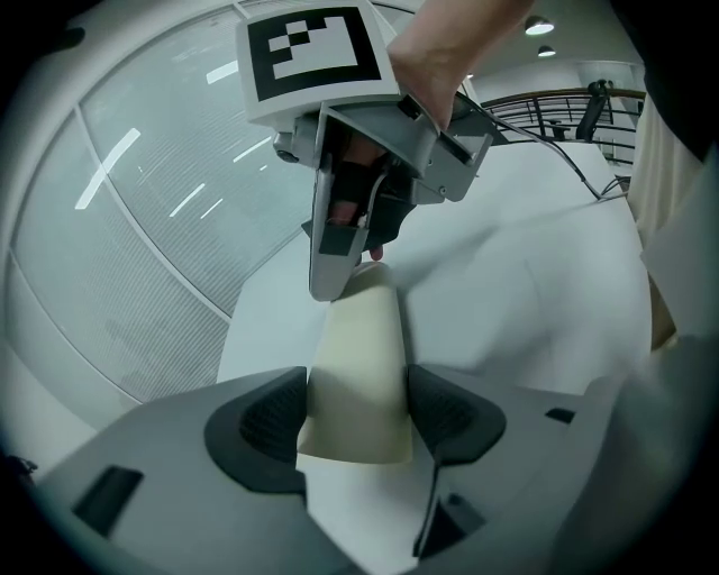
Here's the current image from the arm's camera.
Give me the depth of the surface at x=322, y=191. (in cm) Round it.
Looks like 9 cm.
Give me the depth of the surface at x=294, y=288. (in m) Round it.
0.35 m or so.
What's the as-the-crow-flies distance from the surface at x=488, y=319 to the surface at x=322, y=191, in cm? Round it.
It's about 15 cm.
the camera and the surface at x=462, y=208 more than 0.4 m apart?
No.
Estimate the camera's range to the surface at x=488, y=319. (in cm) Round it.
Its depth is about 12 cm.
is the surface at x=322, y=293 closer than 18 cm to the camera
Yes.
